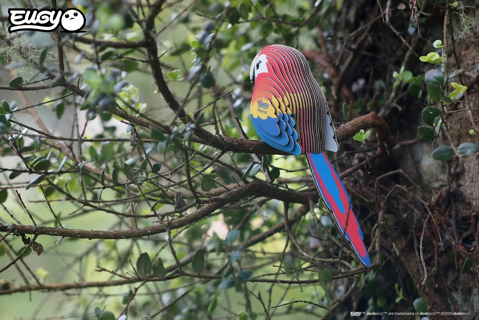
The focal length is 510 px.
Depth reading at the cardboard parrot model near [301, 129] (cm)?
11.4 cm.
